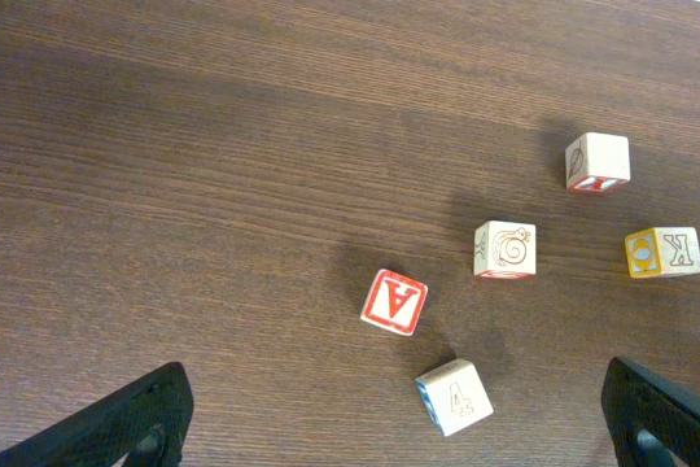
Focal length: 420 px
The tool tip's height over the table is 17.3 cm.
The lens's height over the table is 27.3 cm.
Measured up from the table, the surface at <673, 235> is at 3.3 cm.
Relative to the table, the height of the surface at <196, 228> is 0.0 cm.
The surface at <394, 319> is 3.1 cm above the table.
